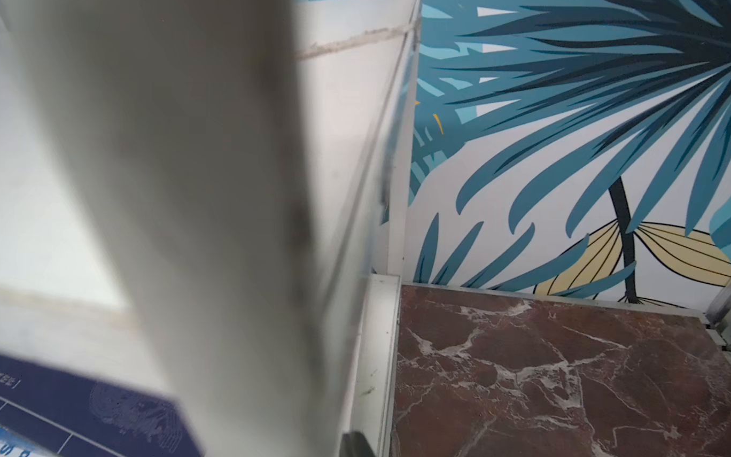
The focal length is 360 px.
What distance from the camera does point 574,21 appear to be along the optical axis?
1.257 ft

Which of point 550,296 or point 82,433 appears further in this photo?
point 550,296

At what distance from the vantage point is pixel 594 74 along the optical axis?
406 mm

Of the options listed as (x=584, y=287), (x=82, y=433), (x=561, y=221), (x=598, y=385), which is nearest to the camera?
(x=82, y=433)

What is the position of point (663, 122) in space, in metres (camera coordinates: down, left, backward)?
(-0.097, -0.290, -0.426)

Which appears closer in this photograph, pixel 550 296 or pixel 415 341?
pixel 415 341

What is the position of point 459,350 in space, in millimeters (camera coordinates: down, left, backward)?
(135, -106, -449)

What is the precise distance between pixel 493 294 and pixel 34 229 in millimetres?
527

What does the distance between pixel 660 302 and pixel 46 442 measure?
65.8 centimetres

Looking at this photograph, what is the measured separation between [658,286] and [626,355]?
12.5 cm

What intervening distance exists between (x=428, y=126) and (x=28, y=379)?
0.420 m

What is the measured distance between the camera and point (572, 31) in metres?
0.388

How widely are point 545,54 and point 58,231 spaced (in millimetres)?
441

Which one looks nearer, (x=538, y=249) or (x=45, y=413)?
(x=45, y=413)

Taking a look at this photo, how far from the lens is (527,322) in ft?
1.604

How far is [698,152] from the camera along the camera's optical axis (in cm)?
43.9

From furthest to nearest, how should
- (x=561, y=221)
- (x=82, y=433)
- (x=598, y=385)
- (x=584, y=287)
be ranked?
(x=584, y=287) → (x=561, y=221) → (x=598, y=385) → (x=82, y=433)

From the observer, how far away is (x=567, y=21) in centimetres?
38.3

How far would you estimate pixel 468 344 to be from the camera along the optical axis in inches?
17.99

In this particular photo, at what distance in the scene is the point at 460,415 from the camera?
38.8 centimetres

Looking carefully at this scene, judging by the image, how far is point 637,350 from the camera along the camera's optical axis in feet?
1.518

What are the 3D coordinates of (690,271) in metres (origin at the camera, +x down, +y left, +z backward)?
(0.051, -0.383, -0.515)

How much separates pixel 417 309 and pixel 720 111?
13.57 inches
